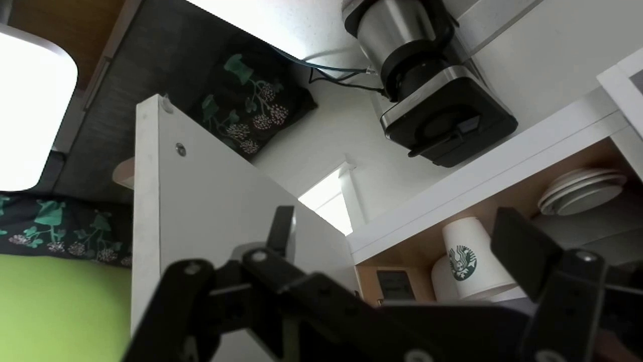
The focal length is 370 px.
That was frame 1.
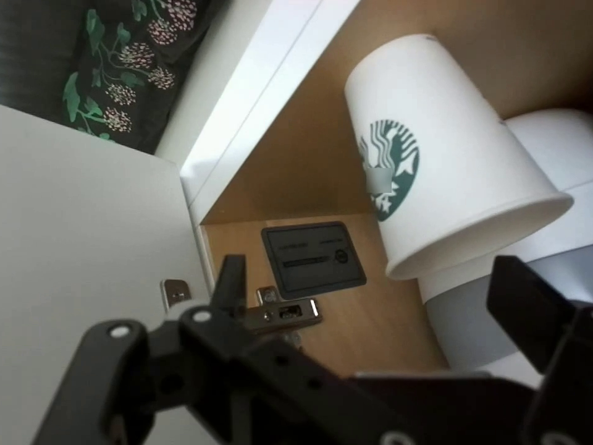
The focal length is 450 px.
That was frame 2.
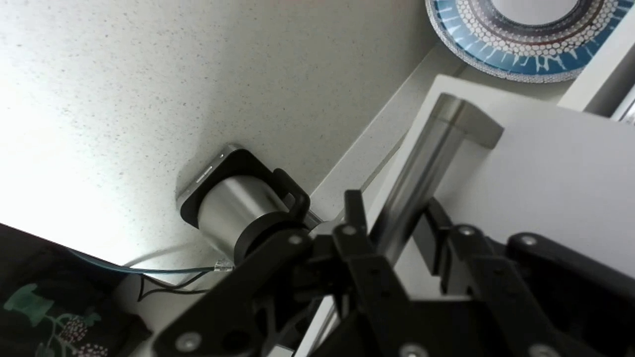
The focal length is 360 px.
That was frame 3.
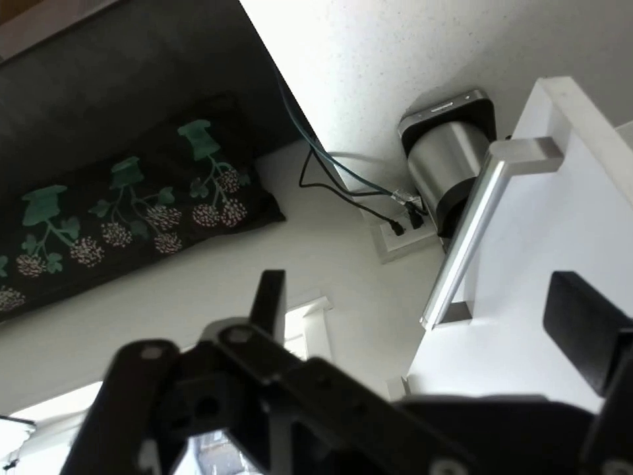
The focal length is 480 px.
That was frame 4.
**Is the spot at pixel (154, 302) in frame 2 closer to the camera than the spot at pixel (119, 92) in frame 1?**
yes

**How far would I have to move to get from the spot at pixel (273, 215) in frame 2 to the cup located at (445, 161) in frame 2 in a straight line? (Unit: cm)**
18.4 cm

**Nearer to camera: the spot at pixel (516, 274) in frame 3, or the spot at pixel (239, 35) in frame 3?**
the spot at pixel (516, 274) in frame 3

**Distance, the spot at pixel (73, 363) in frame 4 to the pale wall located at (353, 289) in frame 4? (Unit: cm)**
79.6 cm

